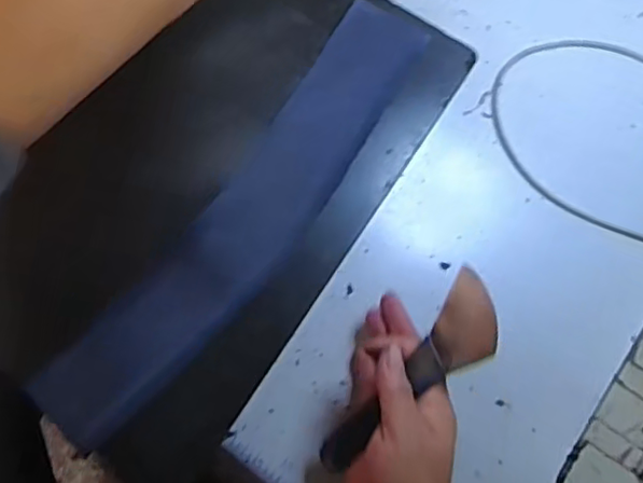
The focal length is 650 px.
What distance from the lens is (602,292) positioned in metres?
0.509

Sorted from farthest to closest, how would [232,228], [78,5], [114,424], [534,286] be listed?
[534,286] > [232,228] > [114,424] > [78,5]

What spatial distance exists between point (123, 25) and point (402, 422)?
262mm

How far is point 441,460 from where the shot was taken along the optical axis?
0.387m

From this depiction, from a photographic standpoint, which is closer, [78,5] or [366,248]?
[78,5]

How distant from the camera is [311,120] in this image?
47.9 cm

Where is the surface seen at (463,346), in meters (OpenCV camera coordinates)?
(0.080, 0.059, 0.395)

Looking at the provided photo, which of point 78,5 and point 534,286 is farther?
point 534,286

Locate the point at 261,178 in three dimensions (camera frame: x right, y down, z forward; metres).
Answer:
(-0.046, -0.047, 0.465)

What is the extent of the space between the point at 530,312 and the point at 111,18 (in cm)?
36.7

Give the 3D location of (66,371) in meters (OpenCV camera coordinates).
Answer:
(-0.171, 0.086, 0.421)

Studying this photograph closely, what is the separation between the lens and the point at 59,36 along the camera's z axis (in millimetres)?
254

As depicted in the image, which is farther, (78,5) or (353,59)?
(353,59)

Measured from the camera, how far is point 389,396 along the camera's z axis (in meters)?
0.394

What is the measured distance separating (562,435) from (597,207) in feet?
0.557

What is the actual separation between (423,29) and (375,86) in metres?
0.066

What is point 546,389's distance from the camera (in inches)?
19.12

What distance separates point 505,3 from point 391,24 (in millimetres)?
116

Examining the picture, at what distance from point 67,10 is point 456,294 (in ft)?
0.887

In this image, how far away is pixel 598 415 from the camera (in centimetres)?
48.6

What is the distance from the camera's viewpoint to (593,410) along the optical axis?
0.486 meters

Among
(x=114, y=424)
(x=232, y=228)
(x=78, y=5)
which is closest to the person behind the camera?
(x=78, y=5)

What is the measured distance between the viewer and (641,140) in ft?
1.744
